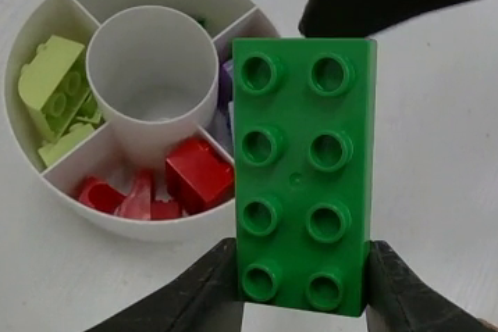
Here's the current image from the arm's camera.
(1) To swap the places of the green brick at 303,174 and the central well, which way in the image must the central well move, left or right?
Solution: Right
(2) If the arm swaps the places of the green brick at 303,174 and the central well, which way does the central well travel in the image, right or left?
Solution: Right
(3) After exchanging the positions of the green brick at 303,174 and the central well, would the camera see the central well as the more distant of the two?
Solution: No
